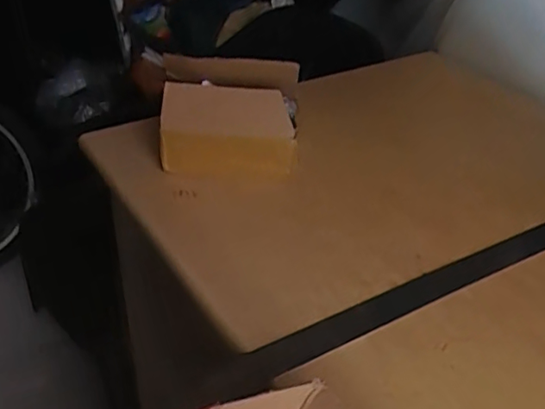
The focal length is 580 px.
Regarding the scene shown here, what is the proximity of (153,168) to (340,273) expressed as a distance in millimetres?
233

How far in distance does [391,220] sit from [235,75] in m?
0.213

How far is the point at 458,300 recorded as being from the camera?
477mm

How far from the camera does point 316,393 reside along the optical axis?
1.140 ft

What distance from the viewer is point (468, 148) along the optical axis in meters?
0.747

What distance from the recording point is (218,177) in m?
0.594

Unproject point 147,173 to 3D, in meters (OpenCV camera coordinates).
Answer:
(-0.131, -0.033, 0.604)

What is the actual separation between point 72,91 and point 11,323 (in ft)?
2.092

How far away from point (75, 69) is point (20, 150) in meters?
0.303

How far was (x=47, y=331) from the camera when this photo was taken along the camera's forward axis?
1.482m

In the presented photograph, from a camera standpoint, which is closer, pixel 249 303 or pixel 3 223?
pixel 249 303

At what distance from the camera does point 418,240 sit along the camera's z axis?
21.45 inches

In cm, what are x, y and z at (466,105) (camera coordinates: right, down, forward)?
(27.5, -14.0, 81.9)

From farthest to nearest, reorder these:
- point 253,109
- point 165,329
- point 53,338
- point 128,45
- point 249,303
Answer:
1. point 128,45
2. point 53,338
3. point 165,329
4. point 253,109
5. point 249,303

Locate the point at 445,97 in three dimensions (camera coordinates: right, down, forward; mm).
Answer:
(247, -154, 827)

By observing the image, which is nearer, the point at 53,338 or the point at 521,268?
the point at 521,268

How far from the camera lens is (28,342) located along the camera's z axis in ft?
4.865

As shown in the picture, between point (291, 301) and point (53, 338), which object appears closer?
point (291, 301)

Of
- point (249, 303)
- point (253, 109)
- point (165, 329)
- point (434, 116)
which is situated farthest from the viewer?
point (434, 116)

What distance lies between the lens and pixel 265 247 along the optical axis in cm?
53.0

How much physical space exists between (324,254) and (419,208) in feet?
0.447

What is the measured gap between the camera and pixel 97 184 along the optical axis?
1288mm

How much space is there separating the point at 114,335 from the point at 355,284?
1.157 m
